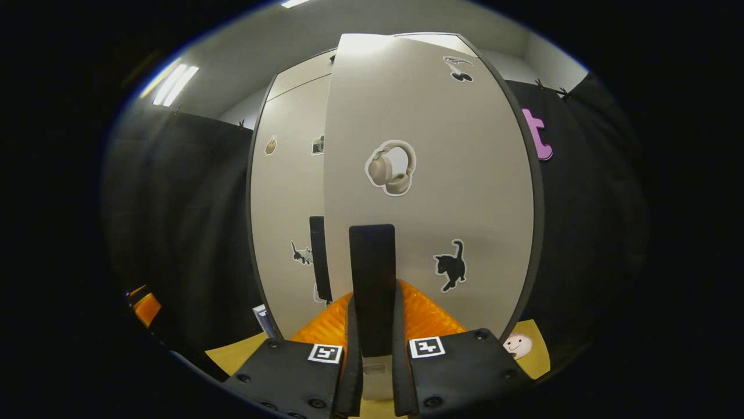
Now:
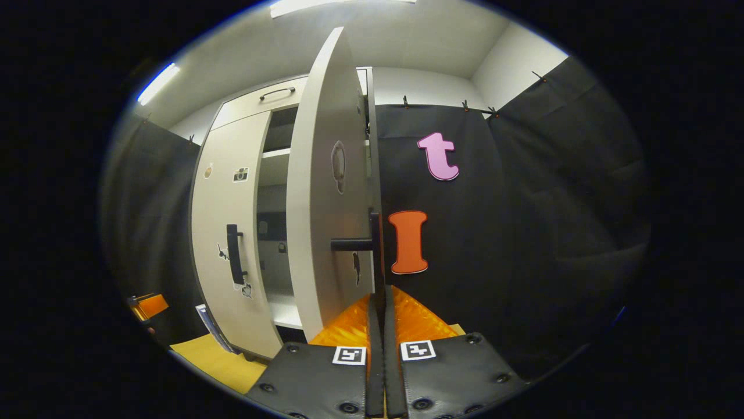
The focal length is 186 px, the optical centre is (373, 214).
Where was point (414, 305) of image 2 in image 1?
on the gripper
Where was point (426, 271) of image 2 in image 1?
hidden
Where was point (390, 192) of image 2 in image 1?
hidden
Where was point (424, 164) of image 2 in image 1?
hidden
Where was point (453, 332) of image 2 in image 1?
on the gripper
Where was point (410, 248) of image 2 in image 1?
hidden
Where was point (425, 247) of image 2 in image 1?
hidden
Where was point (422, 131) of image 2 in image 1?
hidden
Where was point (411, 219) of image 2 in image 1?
hidden
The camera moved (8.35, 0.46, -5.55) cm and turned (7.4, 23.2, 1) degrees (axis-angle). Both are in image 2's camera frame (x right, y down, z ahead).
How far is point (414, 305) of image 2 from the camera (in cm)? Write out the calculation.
Match in image 1: it moves with the camera, so can't triangulate
Depth by eye ≈ 10.4 cm
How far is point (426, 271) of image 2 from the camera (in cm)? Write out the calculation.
Match in image 1: hidden, so can't triangulate
Depth by eye ≈ 74.1 cm
